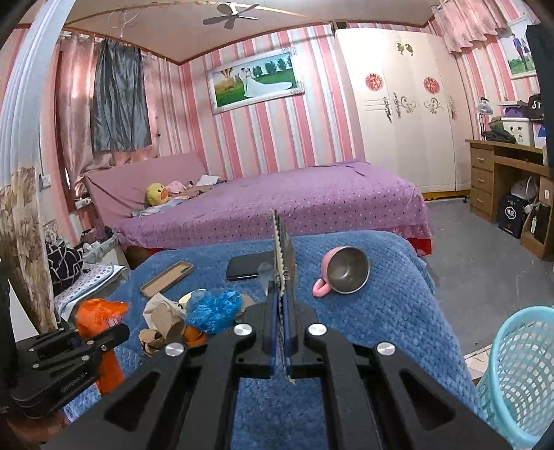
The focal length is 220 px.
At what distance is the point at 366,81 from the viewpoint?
75.18 inches

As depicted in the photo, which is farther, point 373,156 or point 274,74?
point 274,74

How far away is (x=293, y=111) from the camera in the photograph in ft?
8.932

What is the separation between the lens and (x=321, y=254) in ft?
1.602

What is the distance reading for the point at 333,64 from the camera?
2.382 meters

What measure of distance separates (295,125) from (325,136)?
0.437 m

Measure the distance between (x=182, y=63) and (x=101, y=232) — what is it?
2.986 meters

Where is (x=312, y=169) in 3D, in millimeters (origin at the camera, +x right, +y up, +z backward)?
(402, 628, -2416)

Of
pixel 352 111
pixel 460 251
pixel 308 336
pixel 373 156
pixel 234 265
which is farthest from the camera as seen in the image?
pixel 352 111

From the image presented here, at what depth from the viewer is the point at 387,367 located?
0.055 meters

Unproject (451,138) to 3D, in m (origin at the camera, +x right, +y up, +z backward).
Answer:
(2.066, 1.037, -1.882)

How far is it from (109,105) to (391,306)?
7.820 ft

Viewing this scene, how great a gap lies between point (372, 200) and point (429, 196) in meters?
1.795

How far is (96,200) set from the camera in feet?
4.469

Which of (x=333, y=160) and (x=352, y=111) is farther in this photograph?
(x=333, y=160)

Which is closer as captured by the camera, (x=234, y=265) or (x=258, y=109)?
(x=234, y=265)

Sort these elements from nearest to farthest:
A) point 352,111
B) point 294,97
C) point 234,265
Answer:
point 234,265
point 352,111
point 294,97

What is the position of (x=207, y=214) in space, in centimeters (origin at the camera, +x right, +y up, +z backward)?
(-41.7, 6.2, -128.1)

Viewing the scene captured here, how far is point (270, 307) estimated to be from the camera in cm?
9.6

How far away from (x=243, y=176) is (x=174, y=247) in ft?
6.698

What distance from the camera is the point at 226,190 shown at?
2044mm

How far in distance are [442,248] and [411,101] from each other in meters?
1.718

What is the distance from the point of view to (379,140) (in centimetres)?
210.9
